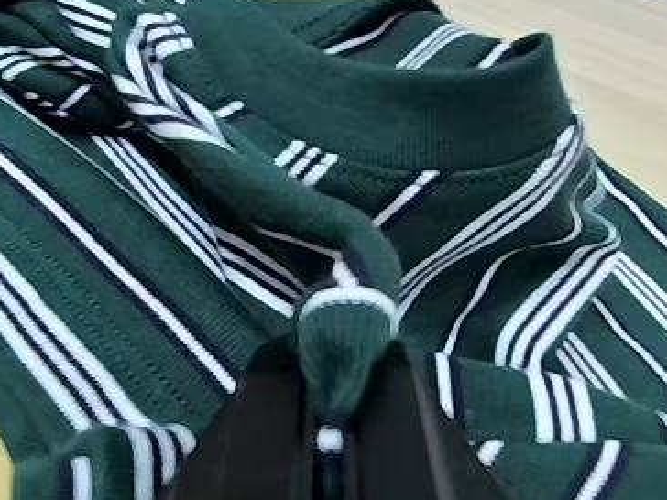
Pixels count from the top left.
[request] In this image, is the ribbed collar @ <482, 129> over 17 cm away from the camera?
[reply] no
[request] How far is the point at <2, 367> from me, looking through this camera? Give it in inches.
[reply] roughly 4.8 in
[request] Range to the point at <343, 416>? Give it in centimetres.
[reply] roughly 7.3 cm
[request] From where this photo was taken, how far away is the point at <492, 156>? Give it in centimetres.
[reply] roughly 13.4 cm
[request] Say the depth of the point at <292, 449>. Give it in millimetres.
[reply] roughly 66 mm
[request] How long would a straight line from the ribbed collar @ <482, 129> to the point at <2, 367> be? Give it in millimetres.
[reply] roughly 120 mm
